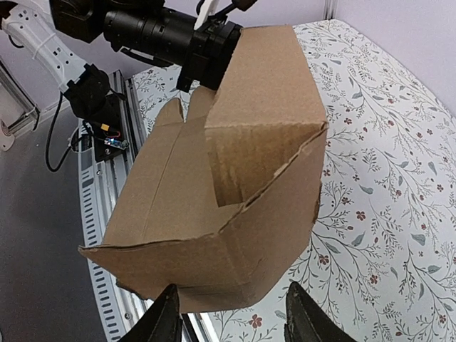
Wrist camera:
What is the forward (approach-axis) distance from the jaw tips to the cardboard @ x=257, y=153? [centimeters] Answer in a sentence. For the fingertips to be even with the cardboard @ x=257, y=153, the arm must advance 2.7 centimeters.
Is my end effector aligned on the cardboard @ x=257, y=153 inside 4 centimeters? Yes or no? no
